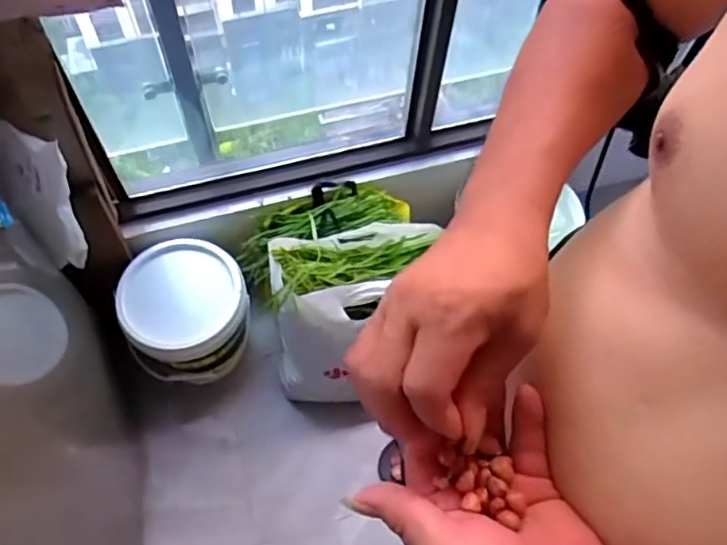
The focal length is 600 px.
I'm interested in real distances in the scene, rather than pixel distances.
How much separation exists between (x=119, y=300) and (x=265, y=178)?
1.304 ft

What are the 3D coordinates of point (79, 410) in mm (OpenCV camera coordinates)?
(-552, 268, 1152)

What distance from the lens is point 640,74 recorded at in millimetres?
388

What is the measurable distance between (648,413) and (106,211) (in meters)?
1.067

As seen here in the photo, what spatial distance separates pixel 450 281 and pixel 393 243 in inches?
34.94

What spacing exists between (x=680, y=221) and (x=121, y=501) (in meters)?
1.207

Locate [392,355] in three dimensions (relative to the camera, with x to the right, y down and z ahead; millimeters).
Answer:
(14, 41, 299)

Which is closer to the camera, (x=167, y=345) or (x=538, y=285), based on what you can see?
(x=538, y=285)

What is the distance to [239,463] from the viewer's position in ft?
4.151

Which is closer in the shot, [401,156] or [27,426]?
[27,426]

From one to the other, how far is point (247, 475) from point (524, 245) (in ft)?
3.528

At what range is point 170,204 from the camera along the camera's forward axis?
1259 mm

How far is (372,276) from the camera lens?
1118mm

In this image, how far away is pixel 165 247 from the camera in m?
1.245

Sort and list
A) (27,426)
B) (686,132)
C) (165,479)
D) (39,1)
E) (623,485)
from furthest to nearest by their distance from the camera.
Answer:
(165,479) > (27,426) > (39,1) > (623,485) > (686,132)

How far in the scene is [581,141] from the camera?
37.1 centimetres

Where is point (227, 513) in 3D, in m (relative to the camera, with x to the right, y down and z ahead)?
(-0.277, 0.490, 1.219)

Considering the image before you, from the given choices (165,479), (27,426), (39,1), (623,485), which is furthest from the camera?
(165,479)

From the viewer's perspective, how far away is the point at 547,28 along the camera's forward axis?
391 mm

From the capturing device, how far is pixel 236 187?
4.219 ft

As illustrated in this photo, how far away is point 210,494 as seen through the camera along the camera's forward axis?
122.9 centimetres

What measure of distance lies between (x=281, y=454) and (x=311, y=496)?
4.15 inches

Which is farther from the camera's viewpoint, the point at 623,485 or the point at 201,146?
the point at 201,146
